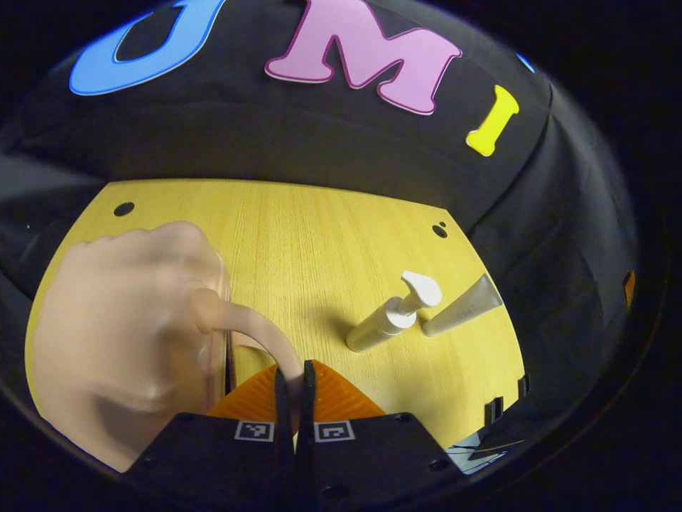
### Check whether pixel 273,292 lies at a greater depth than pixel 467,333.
nope

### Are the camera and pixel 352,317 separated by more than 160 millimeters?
yep

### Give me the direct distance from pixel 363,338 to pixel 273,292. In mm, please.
167

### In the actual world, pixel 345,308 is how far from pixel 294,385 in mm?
283

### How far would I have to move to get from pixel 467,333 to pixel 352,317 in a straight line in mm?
299

